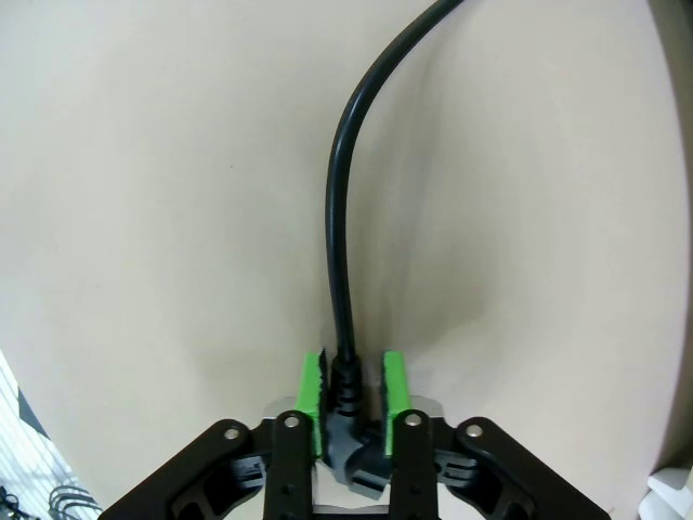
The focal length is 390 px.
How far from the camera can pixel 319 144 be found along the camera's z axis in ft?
0.46

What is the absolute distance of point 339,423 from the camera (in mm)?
144

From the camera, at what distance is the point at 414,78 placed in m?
0.13

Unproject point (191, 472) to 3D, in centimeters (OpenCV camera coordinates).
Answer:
(-3.8, 4.9, 8.1)

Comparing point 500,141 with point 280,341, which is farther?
point 280,341

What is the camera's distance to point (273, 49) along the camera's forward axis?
0.13m

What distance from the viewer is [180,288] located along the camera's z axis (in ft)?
0.51

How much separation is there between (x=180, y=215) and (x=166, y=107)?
44mm

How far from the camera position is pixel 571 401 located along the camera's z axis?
0.564 feet

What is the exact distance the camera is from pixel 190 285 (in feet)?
0.51

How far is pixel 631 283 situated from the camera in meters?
0.15

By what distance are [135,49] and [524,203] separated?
17.2 cm

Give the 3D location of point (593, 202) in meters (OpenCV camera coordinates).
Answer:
(0.105, -0.029, 0.143)

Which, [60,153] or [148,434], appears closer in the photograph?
[60,153]

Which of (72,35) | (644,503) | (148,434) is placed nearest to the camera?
(72,35)

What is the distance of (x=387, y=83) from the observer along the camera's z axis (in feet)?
0.42

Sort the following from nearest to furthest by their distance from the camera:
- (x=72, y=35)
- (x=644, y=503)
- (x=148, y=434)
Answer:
(x=72, y=35), (x=148, y=434), (x=644, y=503)

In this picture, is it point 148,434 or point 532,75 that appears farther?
point 148,434

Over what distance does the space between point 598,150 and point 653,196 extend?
0.04 meters

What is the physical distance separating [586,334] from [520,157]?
3.57 inches

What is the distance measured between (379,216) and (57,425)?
0.751 ft

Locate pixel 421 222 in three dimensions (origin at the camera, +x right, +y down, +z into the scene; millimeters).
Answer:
(28, -18, 147)
